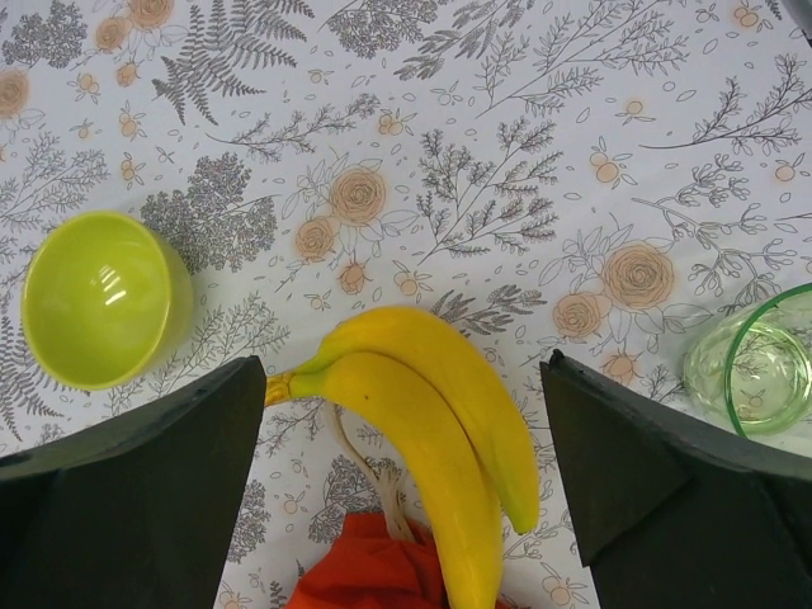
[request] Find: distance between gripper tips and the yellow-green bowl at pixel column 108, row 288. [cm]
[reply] 28.2 cm
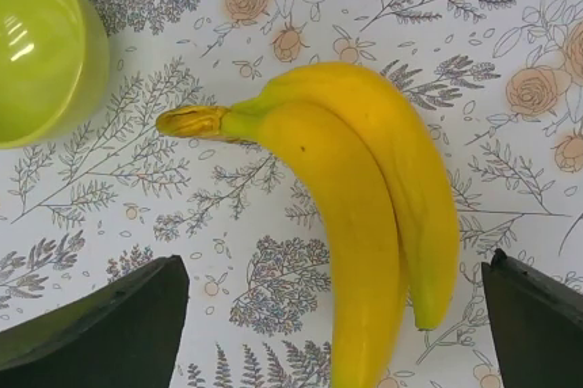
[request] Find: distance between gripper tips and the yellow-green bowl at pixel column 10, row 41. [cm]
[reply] 29.3 cm
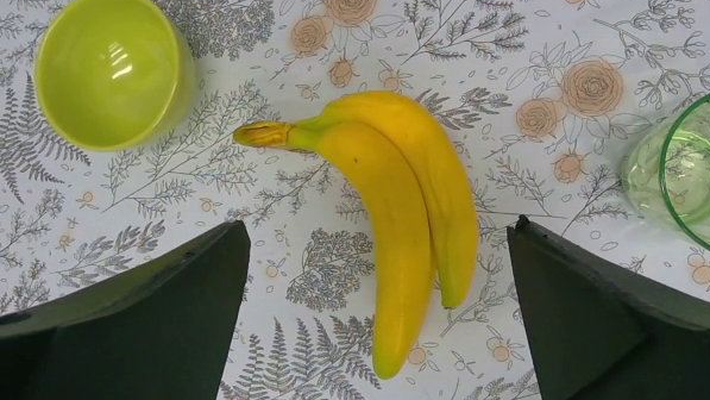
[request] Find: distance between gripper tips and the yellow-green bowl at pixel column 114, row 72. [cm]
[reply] 29.8 cm
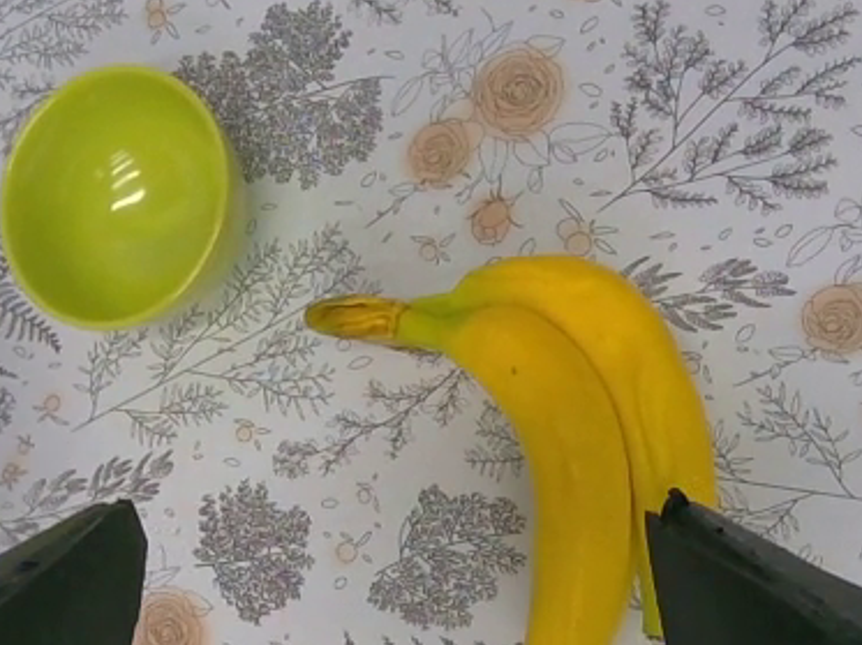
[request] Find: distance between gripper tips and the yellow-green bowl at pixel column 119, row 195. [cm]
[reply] 31.3 cm
